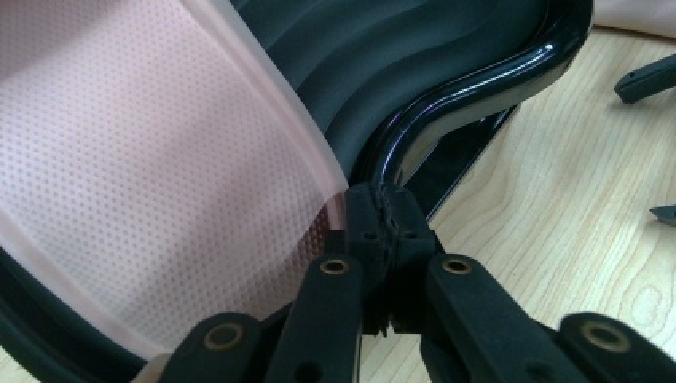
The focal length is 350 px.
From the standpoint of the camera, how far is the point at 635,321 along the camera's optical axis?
0.19 metres

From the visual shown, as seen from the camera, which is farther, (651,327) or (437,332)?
(651,327)

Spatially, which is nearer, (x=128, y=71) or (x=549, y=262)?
(x=128, y=71)

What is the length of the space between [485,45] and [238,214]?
0.13 metres

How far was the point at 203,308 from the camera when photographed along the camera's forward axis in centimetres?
9.2

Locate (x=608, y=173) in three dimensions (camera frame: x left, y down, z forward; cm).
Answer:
(-17.8, -1.2, 22.7)

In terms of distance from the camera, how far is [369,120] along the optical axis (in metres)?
0.13

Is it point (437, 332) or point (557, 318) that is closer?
point (437, 332)

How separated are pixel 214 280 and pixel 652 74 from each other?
0.29m

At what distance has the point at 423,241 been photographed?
0.08 meters

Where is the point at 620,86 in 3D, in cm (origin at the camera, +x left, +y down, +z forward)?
(-19.3, -7.1, 23.4)

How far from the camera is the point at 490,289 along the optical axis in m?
0.07

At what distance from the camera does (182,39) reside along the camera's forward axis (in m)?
0.10

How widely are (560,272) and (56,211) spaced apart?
24.2 centimetres

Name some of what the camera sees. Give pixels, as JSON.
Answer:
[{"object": "pink slipper", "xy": [150, 184]}]

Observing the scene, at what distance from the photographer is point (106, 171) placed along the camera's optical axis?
0.09 m

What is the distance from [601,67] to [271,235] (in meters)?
0.29

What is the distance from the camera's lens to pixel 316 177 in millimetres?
107
